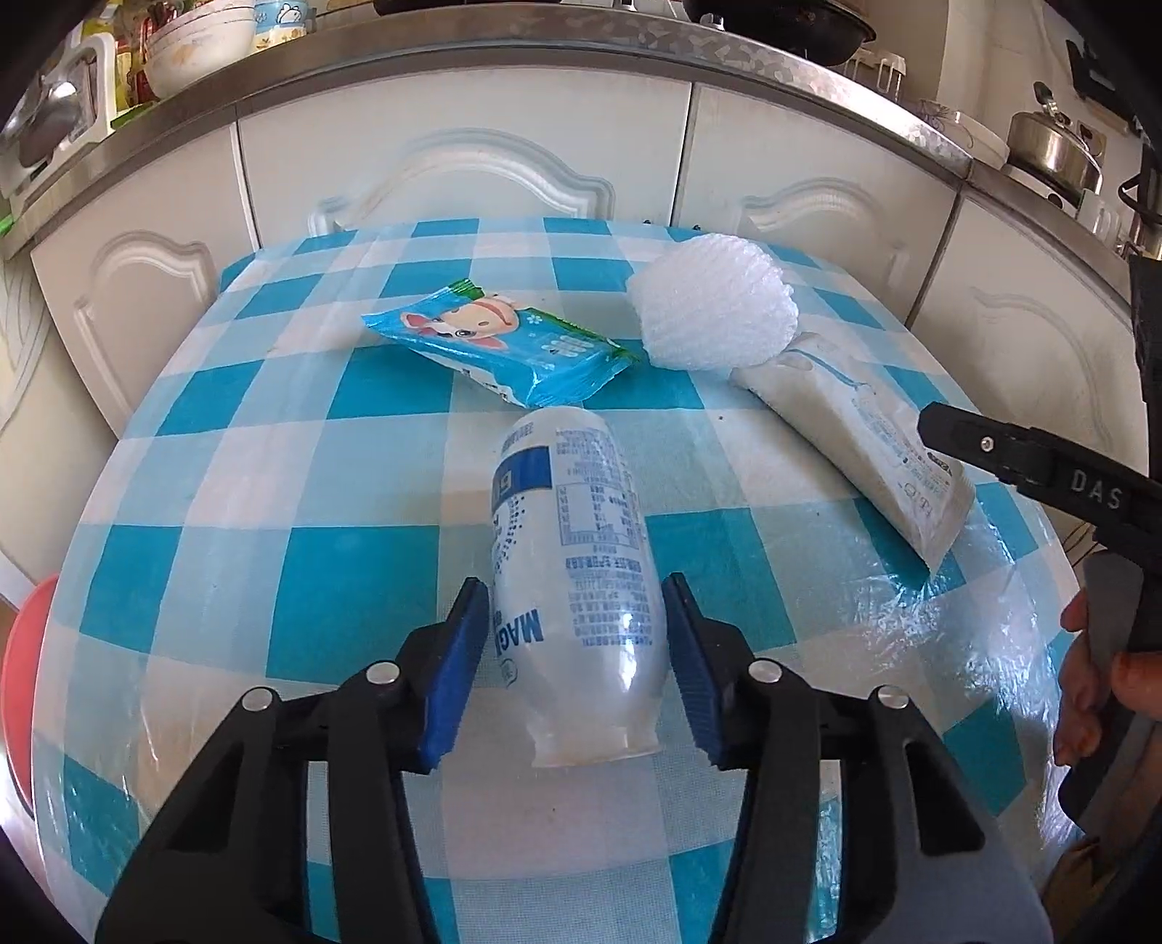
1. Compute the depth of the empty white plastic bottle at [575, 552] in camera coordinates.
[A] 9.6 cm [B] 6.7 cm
A
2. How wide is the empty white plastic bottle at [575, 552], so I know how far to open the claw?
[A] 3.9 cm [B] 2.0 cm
A
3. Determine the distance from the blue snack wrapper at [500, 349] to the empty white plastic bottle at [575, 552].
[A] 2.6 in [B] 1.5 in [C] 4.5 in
C
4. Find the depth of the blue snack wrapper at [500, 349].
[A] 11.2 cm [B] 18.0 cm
B
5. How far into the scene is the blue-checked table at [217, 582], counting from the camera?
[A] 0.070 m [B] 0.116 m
B
